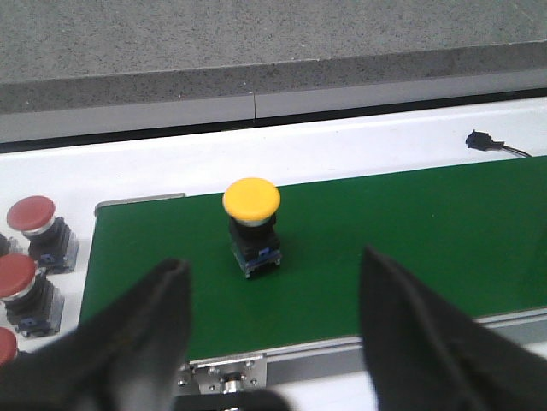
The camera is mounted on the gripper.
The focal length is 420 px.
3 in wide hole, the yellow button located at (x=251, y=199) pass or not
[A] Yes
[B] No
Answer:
A
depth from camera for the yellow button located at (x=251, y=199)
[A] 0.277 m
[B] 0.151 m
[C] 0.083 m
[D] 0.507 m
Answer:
A
